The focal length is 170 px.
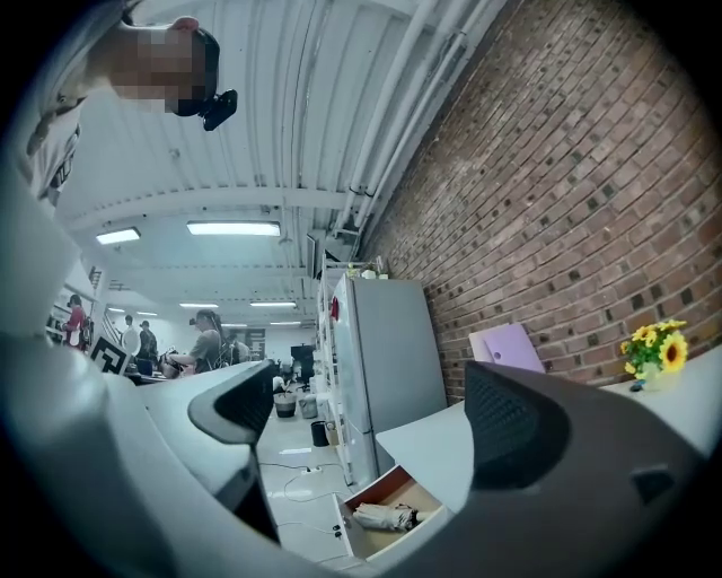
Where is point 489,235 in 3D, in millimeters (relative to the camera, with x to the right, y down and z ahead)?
(646, -236, 739)

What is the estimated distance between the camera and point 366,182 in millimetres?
1660

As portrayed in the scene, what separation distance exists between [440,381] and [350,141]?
2242 millimetres

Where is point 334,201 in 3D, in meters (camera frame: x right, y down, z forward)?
(-0.355, -1.025, 2.049)

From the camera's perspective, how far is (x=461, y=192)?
34.49 inches

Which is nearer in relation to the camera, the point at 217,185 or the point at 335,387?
the point at 335,387

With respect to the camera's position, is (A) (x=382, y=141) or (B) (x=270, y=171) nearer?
(A) (x=382, y=141)

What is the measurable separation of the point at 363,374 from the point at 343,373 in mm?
280

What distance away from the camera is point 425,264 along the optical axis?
4.083 ft

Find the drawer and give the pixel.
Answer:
(346,533)

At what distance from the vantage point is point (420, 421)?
59.9 centimetres

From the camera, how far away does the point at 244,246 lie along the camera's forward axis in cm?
279.8

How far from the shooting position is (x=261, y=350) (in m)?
4.371

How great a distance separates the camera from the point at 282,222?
7.621 ft

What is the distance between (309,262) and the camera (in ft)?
10.203

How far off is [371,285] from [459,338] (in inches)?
24.81

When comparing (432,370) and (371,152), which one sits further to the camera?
(371,152)

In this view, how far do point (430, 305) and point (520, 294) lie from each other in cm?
63.9
